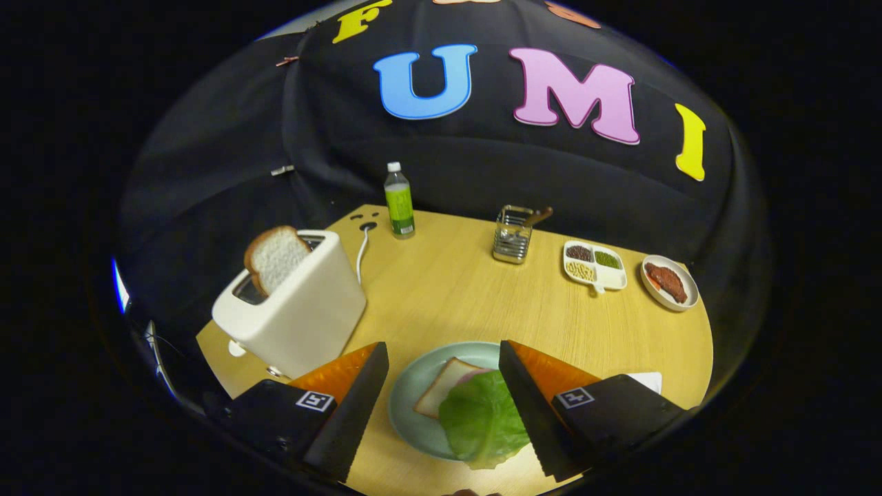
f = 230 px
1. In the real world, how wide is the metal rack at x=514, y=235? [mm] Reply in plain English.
The metal rack at x=514, y=235 measures 76 millimetres across.
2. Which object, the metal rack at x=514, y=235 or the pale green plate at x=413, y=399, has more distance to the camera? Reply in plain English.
Out of the metal rack at x=514, y=235 and the pale green plate at x=413, y=399, the one further from the camera is the metal rack.
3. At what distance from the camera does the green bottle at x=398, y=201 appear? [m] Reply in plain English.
Along the camera's viewing axis, the green bottle at x=398, y=201 is 0.524 metres out.
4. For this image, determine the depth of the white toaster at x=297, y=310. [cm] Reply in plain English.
The white toaster at x=297, y=310 has a depth from the camera of 21.0 centimetres.
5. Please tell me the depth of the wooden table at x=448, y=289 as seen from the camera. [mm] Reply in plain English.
Relative to the camera, the wooden table at x=448, y=289 sits at a depth of 430 millimetres.
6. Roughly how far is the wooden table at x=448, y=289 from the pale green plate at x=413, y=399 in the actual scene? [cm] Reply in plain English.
The pale green plate at x=413, y=399 lies at a distance from the wooden table at x=448, y=289 of about 24.6 centimetres.
